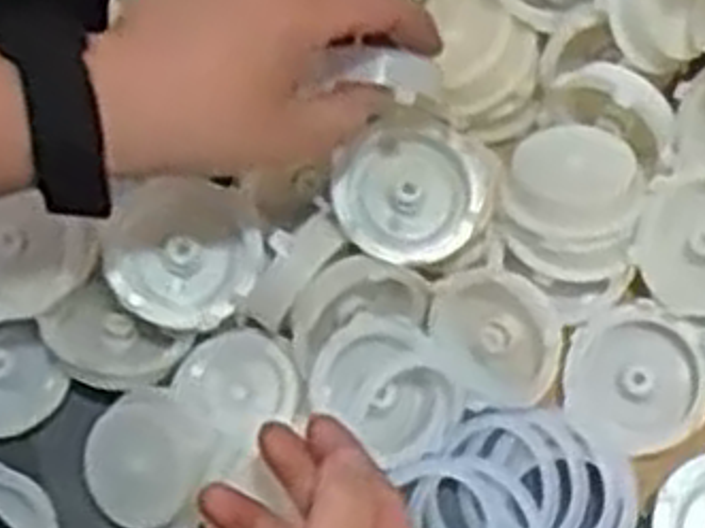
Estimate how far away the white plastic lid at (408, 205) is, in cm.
58.8
